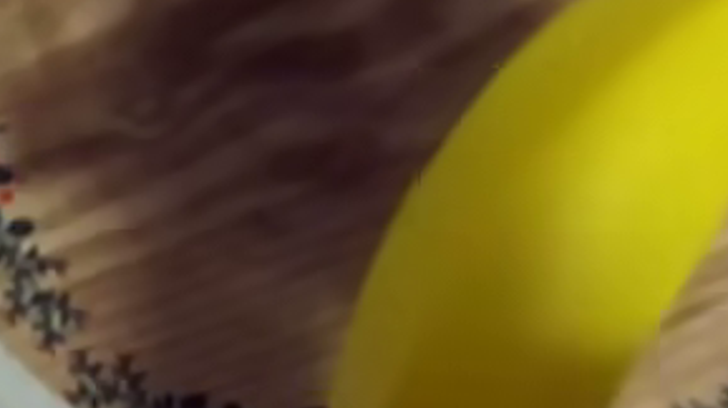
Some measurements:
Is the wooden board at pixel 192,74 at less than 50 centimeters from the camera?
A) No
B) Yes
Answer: B
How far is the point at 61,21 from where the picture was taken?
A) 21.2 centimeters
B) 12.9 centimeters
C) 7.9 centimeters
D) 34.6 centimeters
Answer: A
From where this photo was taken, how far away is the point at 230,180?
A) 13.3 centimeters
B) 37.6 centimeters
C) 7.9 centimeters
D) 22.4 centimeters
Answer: D
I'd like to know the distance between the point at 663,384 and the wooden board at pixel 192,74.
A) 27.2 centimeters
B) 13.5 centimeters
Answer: B
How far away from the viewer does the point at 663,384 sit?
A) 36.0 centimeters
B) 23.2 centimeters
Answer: B
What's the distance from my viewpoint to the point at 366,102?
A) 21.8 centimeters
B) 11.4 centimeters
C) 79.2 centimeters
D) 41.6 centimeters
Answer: A
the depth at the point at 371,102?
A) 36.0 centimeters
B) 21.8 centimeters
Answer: B
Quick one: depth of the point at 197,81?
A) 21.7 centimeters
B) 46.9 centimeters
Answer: A
